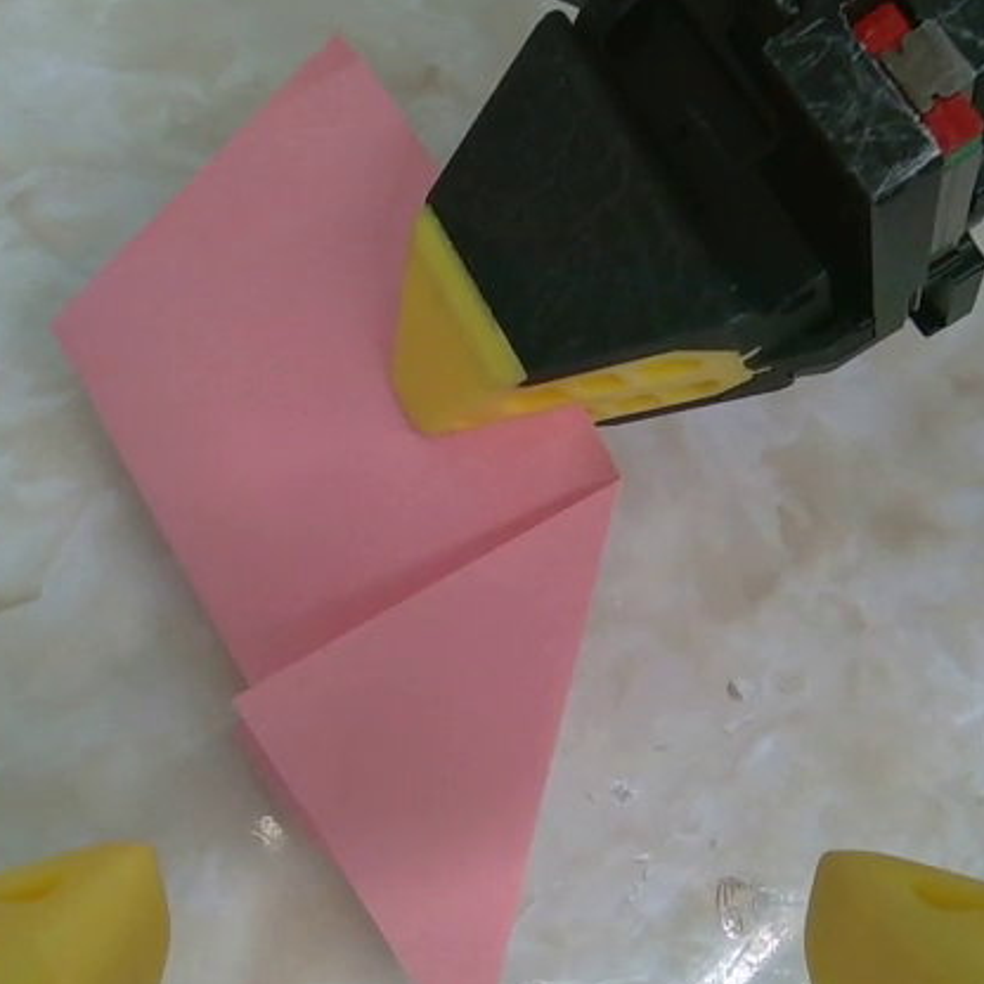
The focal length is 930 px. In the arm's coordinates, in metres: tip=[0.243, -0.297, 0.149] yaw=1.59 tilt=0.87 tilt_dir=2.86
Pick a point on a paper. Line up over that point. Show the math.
Paper: at (393, 580)
Going straight down, the gripper lands at: (292, 896)
Gap right in the picture ≈ 0.005 m
Gap up in the picture ≈ 0.057 m
Picture right, in the arm's axes = (cos(yaw), sin(yaw)) = (cos(1.59), sin(1.59)) = (-0.019, 1.000)
Picture up, in the arm's axes = (-sin(yaw), cos(yaw)) = (-1.000, -0.019)
Move = gap right × picture right + gap up × picture up = 0.005 × (-0.019, 1.000) + 0.057 × (-1.000, -0.019) = (-0.057, 0.004) m
Target = tip + move = (0.243, -0.297) + (-0.057, 0.004) = (0.186, -0.293) m
Length of the move = √((-0.057)² + 0.004²) = 0.057 m
Lined up to begin with (within 0.02 m)? 0.057 ≥ 0.02, so no
